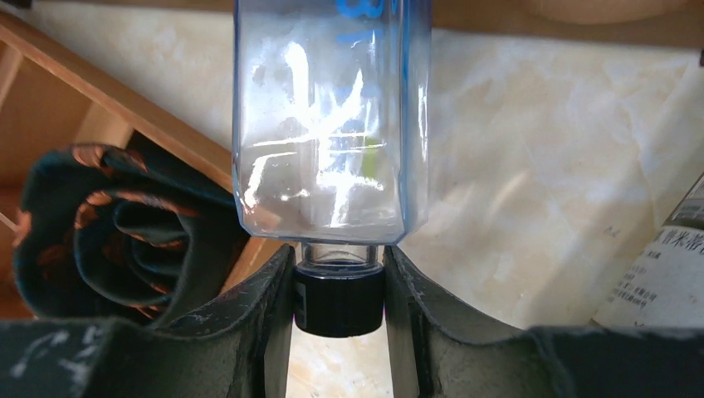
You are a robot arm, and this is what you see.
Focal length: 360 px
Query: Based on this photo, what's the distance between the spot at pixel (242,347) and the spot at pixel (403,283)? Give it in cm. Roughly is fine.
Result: 5 cm
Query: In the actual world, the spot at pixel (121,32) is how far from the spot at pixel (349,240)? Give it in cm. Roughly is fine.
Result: 23 cm
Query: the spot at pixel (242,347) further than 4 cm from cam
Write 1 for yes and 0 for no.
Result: 1
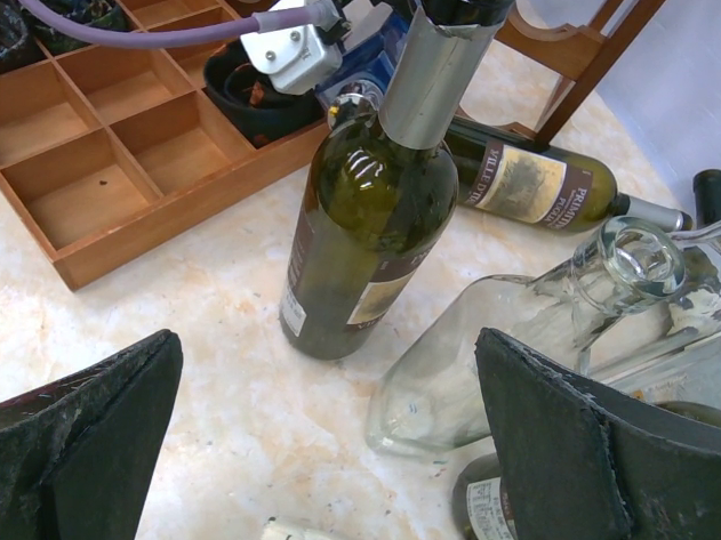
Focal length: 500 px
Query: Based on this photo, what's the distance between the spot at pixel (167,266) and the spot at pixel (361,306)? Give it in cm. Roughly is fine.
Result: 19 cm
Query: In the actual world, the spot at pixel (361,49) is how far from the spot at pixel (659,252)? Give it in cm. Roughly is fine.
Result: 25 cm
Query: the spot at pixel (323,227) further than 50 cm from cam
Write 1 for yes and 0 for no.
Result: 0
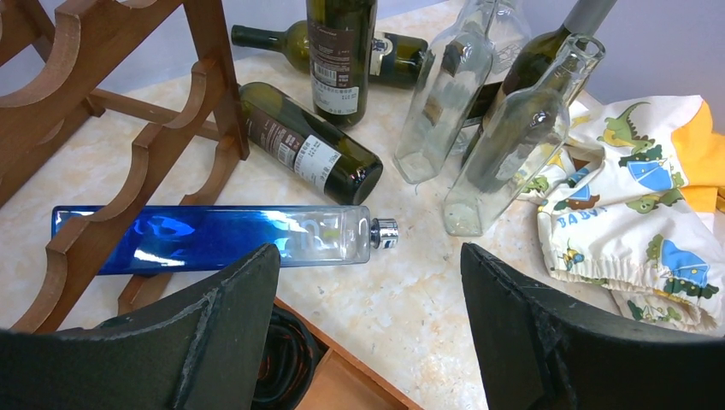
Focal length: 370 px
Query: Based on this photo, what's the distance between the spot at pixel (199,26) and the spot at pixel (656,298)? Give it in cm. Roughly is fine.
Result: 54 cm
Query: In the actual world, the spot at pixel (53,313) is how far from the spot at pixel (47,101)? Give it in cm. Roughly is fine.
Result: 14 cm
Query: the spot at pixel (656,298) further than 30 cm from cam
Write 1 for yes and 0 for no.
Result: 1
